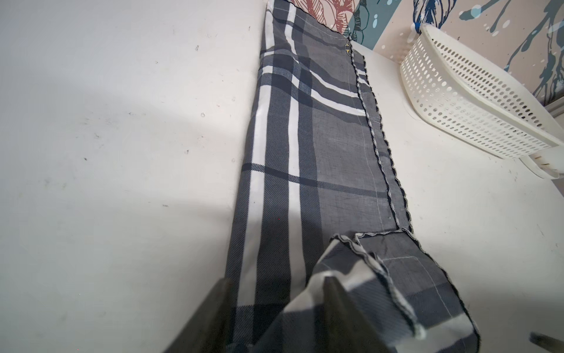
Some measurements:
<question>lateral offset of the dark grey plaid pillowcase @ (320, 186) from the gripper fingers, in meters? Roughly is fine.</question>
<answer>0.04 to the right</answer>
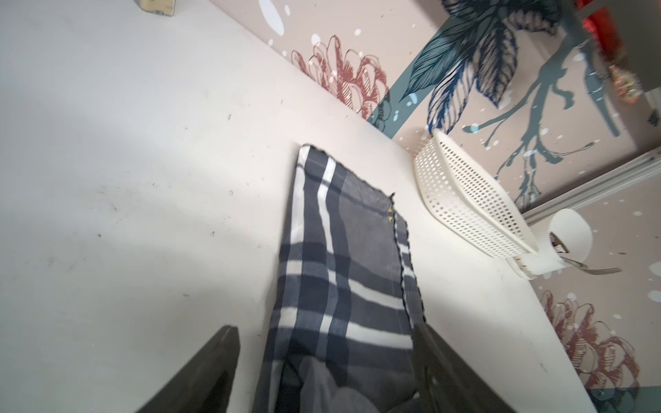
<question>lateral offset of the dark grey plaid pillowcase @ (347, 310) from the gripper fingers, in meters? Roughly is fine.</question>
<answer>0.02 to the right</answer>
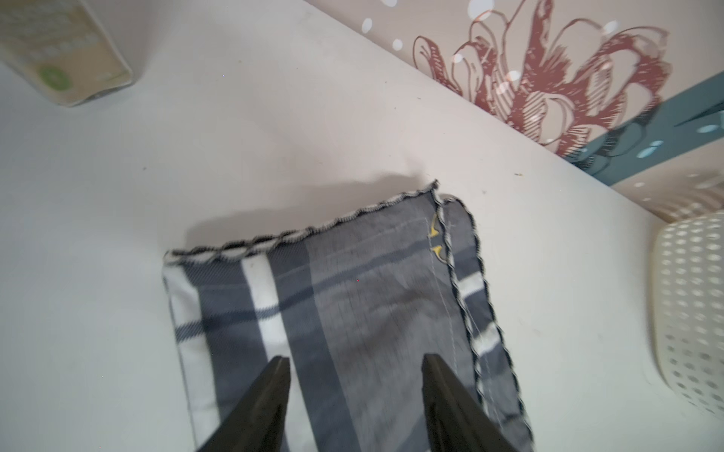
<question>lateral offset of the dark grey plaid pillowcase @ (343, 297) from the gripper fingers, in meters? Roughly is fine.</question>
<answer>0.01 to the left</answer>
